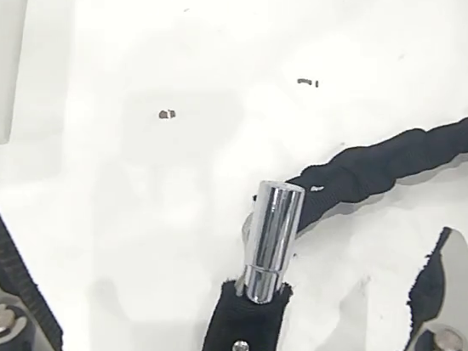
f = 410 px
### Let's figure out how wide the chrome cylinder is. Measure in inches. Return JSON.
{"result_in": 0.8}

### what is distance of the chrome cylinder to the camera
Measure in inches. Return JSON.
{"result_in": 6.2}

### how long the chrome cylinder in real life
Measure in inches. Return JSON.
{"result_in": 1.9}

